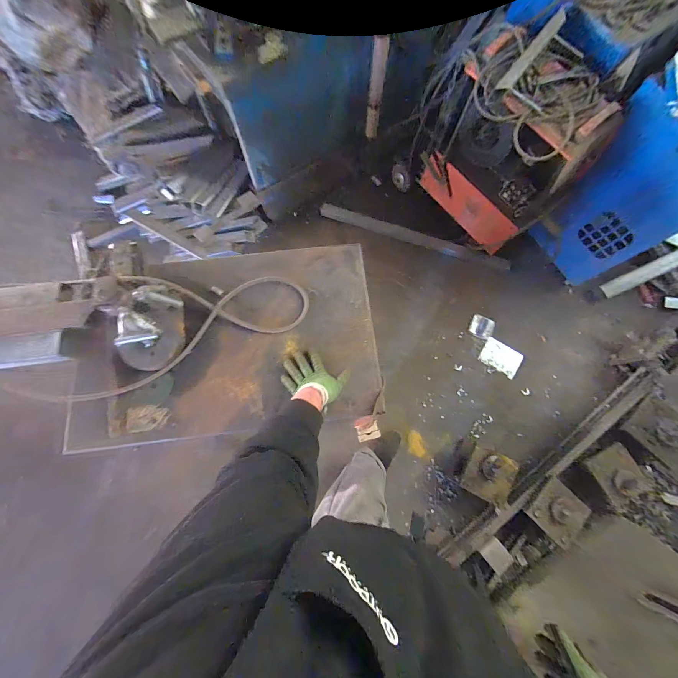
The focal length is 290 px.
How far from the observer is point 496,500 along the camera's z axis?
1179 millimetres

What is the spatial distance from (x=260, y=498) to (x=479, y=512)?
1.29 metres

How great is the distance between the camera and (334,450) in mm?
1266

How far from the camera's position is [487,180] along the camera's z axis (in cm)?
127.9

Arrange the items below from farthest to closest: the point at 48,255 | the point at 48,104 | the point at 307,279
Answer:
the point at 48,255 → the point at 48,104 → the point at 307,279

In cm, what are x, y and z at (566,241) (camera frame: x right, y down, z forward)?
(106.5, -45.5, 134.4)

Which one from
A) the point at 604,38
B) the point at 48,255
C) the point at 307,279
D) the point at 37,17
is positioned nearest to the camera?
the point at 307,279

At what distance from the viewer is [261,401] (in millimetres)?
713

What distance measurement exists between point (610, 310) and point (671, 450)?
65.7cm

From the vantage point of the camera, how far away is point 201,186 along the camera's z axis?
137.0cm

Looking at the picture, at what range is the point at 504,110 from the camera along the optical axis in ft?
3.22

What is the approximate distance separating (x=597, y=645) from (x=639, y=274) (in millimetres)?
1554

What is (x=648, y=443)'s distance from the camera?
131.3 cm

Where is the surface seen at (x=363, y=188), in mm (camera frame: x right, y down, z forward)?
(137, -831, 1591)

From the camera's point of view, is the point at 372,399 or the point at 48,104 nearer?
the point at 372,399

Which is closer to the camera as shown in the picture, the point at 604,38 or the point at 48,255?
the point at 604,38

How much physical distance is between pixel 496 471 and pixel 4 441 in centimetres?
233.6

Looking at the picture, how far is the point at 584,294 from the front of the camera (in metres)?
1.45

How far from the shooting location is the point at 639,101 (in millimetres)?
934

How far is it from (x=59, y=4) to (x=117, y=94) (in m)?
0.29

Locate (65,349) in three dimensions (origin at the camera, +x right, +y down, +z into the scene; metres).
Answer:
(-0.674, 0.027, 0.708)

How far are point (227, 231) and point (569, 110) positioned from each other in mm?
1431

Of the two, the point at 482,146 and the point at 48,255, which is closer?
the point at 482,146
